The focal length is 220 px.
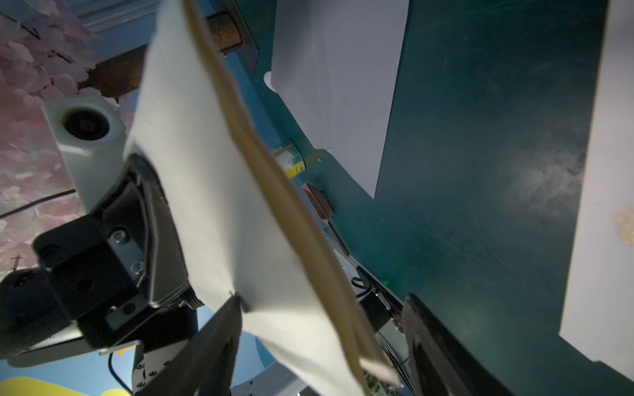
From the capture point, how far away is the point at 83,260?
11.8 cm

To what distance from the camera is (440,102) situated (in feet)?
0.472

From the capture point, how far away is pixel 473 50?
11.3 cm

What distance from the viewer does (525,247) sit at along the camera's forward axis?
0.471 feet

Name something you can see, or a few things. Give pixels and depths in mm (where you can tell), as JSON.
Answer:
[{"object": "grey letter paper", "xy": [343, 85], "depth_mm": 223}, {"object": "envelope", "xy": [213, 188]}]

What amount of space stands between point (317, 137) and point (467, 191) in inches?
8.60

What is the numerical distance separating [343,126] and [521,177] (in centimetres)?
17.5

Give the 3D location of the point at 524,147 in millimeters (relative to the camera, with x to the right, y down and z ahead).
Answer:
(108, -18, 115)

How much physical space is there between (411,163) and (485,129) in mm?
71

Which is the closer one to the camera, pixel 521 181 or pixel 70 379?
pixel 521 181

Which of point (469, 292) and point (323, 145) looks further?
point (323, 145)

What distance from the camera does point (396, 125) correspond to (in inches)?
7.44

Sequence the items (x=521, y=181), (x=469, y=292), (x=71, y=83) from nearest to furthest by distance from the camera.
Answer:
1. (x=521, y=181)
2. (x=469, y=292)
3. (x=71, y=83)

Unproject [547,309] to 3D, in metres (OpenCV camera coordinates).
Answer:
(0.157, 0.080, 0.152)

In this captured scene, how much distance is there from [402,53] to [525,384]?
0.308 m

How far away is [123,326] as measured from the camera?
0.125m

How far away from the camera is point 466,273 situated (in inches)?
8.19

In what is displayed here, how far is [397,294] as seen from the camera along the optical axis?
1.355 ft
